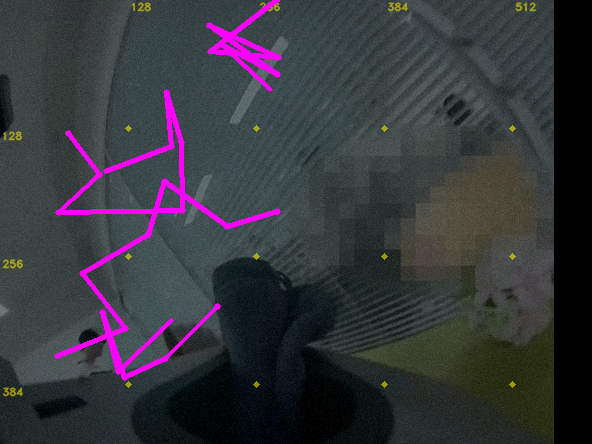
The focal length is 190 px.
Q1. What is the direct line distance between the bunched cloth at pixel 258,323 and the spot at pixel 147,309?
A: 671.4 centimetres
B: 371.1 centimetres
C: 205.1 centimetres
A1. C: 205.1 centimetres

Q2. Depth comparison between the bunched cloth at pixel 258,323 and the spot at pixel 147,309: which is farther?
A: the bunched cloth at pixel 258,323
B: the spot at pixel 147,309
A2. B: the spot at pixel 147,309

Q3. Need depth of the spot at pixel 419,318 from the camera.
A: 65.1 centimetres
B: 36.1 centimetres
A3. B: 36.1 centimetres

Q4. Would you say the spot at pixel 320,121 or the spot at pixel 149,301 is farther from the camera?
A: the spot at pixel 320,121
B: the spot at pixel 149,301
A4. B: the spot at pixel 149,301

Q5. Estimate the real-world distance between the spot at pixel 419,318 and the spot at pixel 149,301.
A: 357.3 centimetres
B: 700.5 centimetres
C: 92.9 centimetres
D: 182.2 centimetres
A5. D: 182.2 centimetres

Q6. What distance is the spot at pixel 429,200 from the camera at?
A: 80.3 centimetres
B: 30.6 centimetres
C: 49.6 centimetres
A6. B: 30.6 centimetres

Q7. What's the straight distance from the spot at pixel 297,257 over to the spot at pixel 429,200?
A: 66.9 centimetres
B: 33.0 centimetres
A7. B: 33.0 centimetres

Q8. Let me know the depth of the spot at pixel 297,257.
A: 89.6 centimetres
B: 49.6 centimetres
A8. B: 49.6 centimetres

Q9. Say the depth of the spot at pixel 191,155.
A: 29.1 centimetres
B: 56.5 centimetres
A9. B: 56.5 centimetres

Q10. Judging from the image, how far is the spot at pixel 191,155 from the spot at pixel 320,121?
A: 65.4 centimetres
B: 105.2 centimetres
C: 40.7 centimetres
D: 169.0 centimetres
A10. C: 40.7 centimetres

